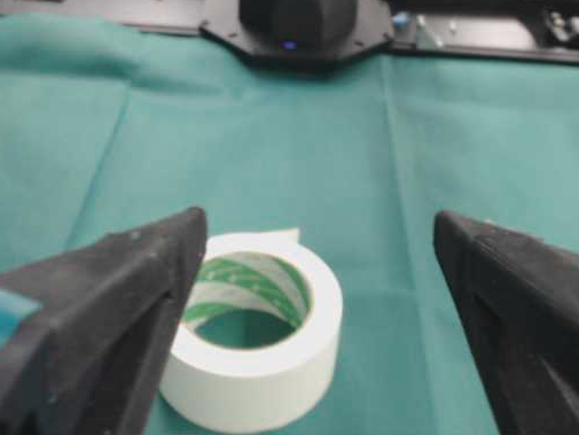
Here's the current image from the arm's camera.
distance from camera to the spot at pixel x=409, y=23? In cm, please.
86.5 cm
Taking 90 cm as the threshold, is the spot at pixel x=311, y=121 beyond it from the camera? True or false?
false
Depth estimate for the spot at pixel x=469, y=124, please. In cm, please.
69.0 cm
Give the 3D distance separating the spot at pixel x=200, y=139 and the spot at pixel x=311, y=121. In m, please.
0.106 m
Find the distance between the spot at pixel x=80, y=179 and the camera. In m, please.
0.597 m
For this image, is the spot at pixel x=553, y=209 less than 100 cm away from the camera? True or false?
true
